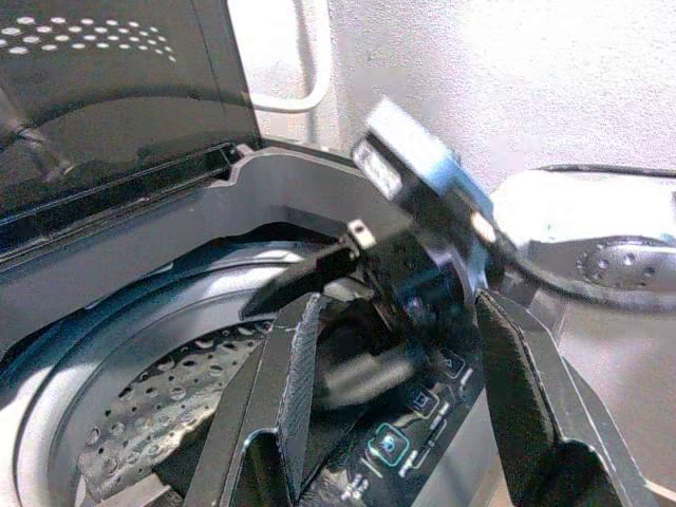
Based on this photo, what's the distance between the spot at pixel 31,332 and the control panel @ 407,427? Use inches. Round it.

about 14 in

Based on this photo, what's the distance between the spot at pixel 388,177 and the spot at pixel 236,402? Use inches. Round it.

about 5 in

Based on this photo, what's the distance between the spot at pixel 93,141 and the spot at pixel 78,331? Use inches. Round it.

about 8 in

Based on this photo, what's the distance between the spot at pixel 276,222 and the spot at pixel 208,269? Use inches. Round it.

about 4 in

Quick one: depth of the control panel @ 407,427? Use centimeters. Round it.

about 22 cm

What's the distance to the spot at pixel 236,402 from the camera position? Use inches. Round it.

about 3 in

